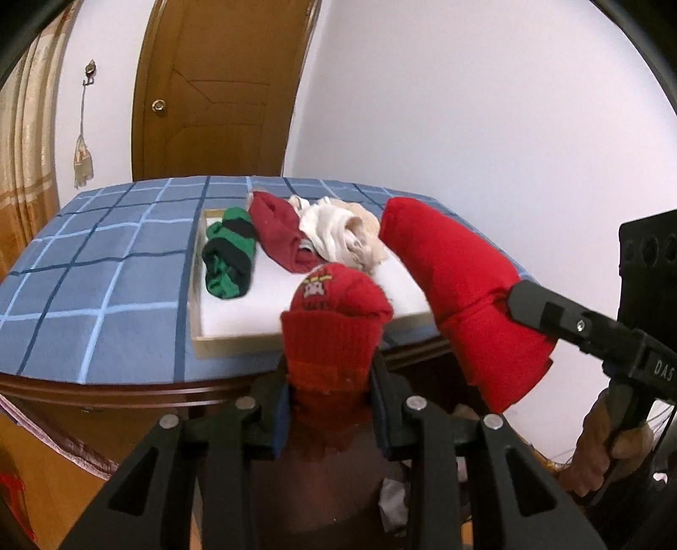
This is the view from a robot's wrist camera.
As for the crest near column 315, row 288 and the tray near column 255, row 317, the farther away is the tray.
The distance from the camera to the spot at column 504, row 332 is 10.1 cm.
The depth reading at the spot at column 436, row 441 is 6.2 cm.
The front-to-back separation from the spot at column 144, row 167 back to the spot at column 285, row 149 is 48.9 cm.
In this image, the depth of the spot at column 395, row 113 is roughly 87.2 cm.
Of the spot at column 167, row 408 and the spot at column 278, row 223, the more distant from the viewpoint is the spot at column 278, row 223.
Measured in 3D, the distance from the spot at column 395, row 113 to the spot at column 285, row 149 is 77.1 cm.
